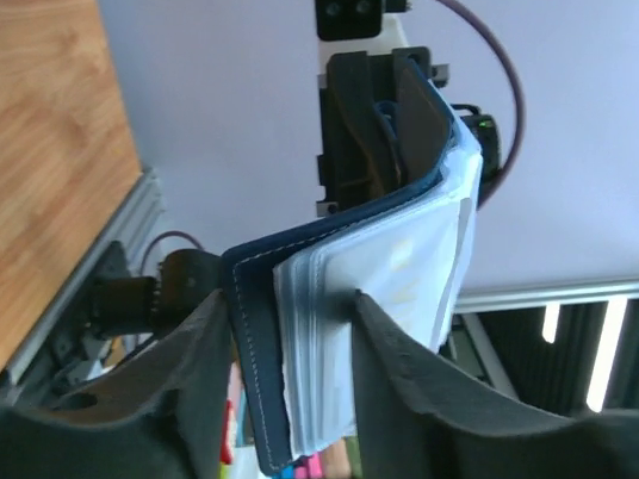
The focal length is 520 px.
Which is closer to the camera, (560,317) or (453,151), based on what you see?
(453,151)

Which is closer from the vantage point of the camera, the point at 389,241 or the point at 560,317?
the point at 389,241

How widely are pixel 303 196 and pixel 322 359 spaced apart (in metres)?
0.69

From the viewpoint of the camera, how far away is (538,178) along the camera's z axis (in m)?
0.81

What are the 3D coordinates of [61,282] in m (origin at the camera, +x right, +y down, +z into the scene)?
(-0.251, 0.042, 0.489)

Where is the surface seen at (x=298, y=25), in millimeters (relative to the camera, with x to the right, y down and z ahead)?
(-29, -293, 703)

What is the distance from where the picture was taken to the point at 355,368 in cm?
12.7

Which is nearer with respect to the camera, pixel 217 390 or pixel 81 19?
pixel 217 390

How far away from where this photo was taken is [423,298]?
0.523ft

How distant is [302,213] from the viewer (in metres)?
0.85

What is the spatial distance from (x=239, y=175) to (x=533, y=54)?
45.9cm

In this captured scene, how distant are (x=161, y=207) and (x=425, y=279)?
72.5cm

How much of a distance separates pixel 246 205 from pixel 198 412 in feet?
2.50

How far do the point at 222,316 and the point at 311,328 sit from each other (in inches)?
1.12

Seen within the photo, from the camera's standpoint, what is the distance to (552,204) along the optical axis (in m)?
0.84

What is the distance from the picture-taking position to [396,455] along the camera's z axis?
8.0cm

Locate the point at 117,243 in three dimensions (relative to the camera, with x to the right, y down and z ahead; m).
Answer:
(-0.244, 0.005, 0.612)

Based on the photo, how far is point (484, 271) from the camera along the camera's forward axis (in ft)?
2.95

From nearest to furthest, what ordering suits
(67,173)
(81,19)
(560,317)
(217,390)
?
(217,390) → (67,173) → (81,19) → (560,317)

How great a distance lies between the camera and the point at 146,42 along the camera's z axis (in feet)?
2.30

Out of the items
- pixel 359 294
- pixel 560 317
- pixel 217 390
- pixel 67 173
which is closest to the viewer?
pixel 217 390

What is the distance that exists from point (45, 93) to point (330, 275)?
47.1 centimetres

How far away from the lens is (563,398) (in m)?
3.96
